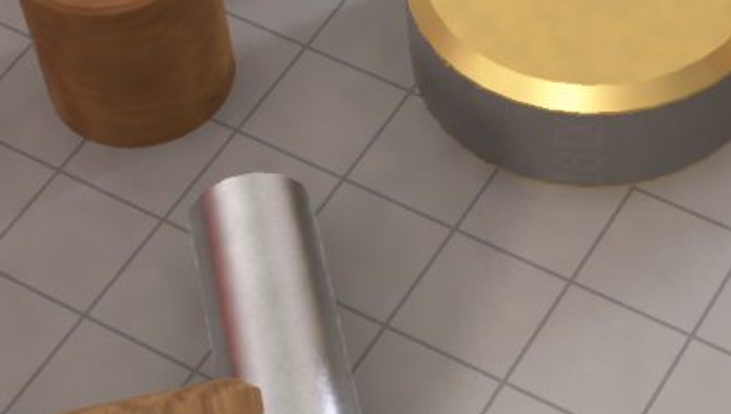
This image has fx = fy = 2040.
Q: Depth estimate for the cylinder @ (124,7), please.
A: 17.1 in
Q: The cylinder @ (124,7) from the can @ (592,11), distance?
A: 3.9 in
Q: How far into the scene is the can @ (592,11), counting from the camera?
A: 17.3 in
Q: How far into the scene is the point at (205,11), counting from the camera?
A: 17.8 in
Q: Quick check: how far is the point at (613,179) from the point at (578,308)?
A: 1.2 in
Q: What distance separates the point at (343,373) from the camera?
A: 16.0 in
